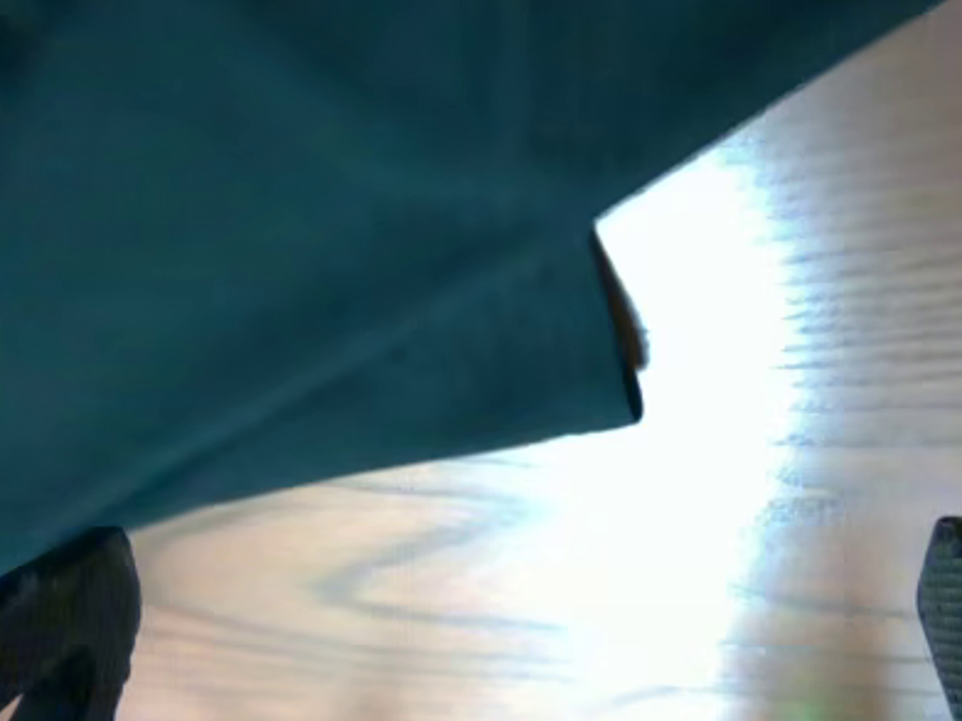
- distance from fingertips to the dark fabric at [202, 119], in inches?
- 6.0 in.
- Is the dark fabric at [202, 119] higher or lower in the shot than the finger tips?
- Higher.
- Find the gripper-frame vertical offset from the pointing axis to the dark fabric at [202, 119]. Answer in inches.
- Up by 1.1 in.
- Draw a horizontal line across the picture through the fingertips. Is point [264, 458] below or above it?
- Above.
